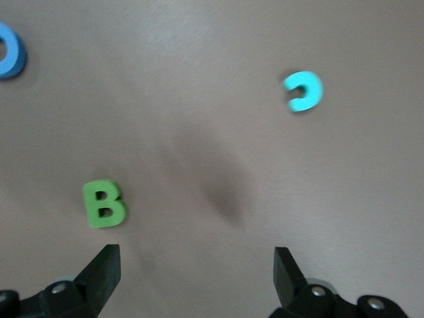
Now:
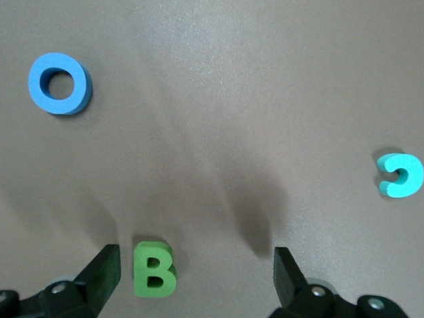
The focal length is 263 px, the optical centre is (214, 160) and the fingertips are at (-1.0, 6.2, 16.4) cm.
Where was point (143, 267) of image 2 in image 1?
[93, 200]
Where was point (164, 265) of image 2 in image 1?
[111, 197]
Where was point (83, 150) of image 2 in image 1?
[26, 107]
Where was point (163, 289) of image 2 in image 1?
[114, 218]
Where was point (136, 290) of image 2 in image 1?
[90, 223]
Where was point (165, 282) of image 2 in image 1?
[114, 212]
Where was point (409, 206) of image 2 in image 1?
[318, 117]
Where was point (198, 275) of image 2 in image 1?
[149, 209]
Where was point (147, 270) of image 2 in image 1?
[97, 202]
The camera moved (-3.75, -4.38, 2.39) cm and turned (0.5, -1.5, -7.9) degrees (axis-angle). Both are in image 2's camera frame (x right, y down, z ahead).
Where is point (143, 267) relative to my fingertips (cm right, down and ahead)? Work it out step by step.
In image 1: (93, 200)
Lens distortion: small
Without the rotation = (93, 200) rotated by (-0.5, 1.5, 7.9) degrees = (97, 185)
Disparity in y = 185 - 267 = -82 px
Pixels from centre = 185 - 160 = 25 px
Depth = (focal length * move down - pixels from centre * move ahead) / disparity = (263 * (-4.38) - 25 * 2.39) / (-82) = (-1151.94 - 59.75) / (-82) = -1211.69 / (-82) = 14.8 cm
Right of the camera = (x - centre x) * depth / focal length = (143 - 214) * 14.8 / 263 = -4.0 cm
Down from the camera = (y - centre y) * depth / focal length = (267 - 160) * 14.8 / 263 = 6.0 cm
From the fingertips = (right, down, depth) - fingertips = (-4.0, 6.0, 14.8) - (-1.0, 6.2, 16.4) = (-3.0, -0.2, -1.6) cm
Between the fingers? maybe
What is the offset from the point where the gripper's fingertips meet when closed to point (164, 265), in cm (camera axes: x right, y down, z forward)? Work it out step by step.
In image 1: (111, 197)
Lens distortion: small
Without the rotation = (111, 197) rotated by (-0.5, 1.5, 7.9) degrees = (115, 185)
Disparity in y = 185 - 265 = -80 px
Pixels from centre = 185 - 160 = 25 px
Depth = (focal length * move down - pixels from centre * move ahead) / disparity = (263 * (-4.38) - 25 * 2.39) / (-80) = (-1151.94 - 59.75) / (-80) = -1211.69 / (-80) = 15.1 cm
Right of the camera = (x - centre x) * depth / focal length = (164 - 214) * 15.1 / 263 = -2.9 cm
Down from the camera = (y - centre y) * depth / focal length = (265 - 160) * 15.1 / 263 = 6.0 cm
From the fingertips = (right, down, depth) - fingertips = (-2.9, 6.0, 15.1) - (-1.0, 6.2, 16.4) = (-1.9, -0.2, -1.3) cm
Between the fingers? yes
